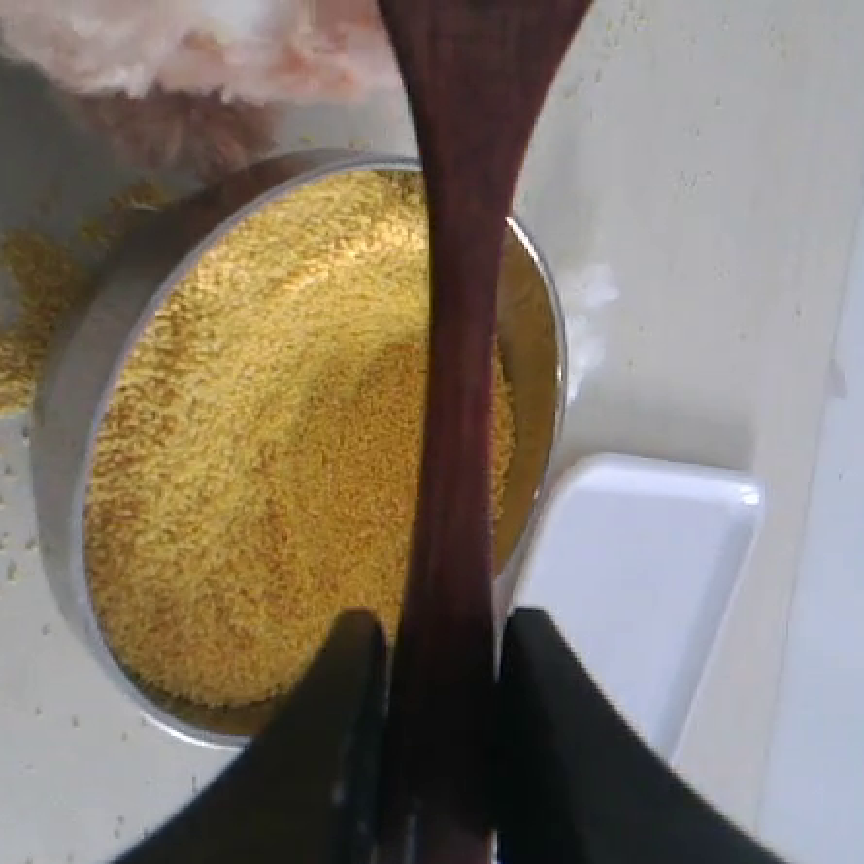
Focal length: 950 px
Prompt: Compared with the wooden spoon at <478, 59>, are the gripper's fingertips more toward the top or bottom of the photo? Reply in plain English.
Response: The gripper's fingertips are nearer the bottom of the photo than the wooden spoon at <478, 59>.

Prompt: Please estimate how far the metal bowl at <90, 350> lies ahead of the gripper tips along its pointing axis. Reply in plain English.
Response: Approximately 67 millimetres.

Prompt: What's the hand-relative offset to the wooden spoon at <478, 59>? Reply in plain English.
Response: About 4 millimetres right, 73 millimetres up and 11 millimetres forward.

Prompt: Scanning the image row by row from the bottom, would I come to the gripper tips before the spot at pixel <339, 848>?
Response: No.

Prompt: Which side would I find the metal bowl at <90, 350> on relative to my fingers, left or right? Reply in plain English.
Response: left

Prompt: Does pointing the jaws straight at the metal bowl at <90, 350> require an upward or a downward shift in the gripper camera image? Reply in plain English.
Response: Up, in the camera frame.

